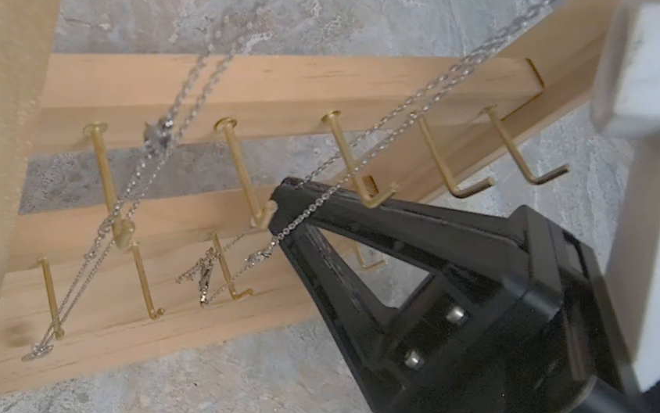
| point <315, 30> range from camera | 47.4 cm |
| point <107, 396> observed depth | 24.9 cm |
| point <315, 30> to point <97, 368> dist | 33.3 cm |
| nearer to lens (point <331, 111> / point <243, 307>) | point <331, 111> |
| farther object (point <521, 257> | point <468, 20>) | point <468, 20> |
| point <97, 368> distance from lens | 24.7 cm |
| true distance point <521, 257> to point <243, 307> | 17.2 cm |
